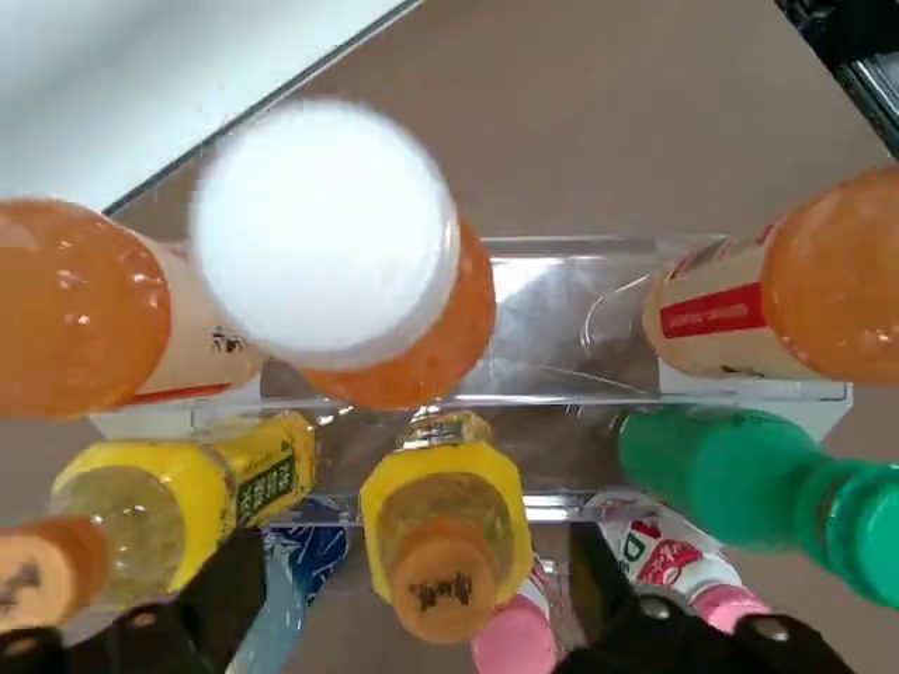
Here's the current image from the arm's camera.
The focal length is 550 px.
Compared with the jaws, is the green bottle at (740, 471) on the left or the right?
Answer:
right
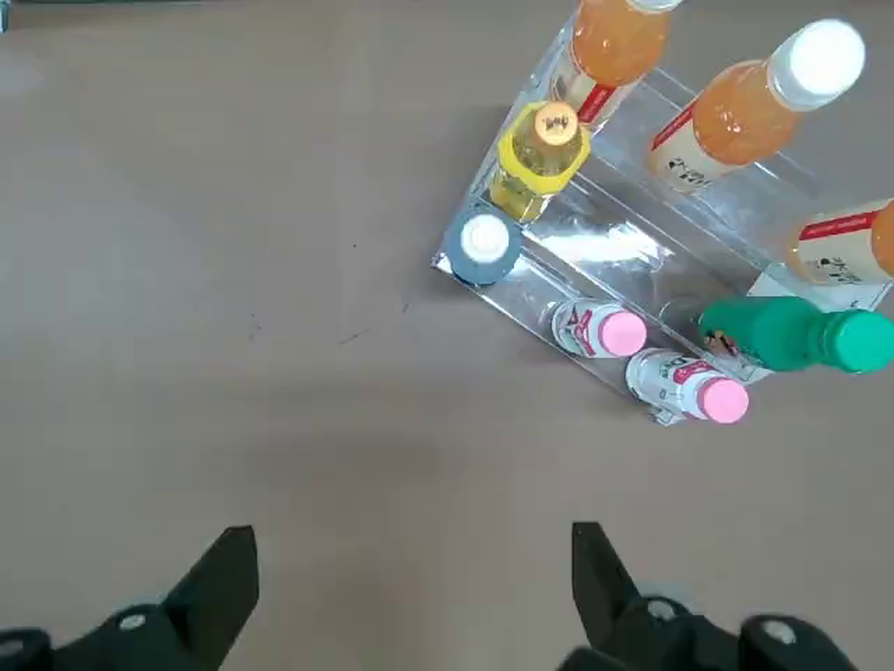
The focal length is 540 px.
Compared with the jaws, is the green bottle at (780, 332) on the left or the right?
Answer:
right
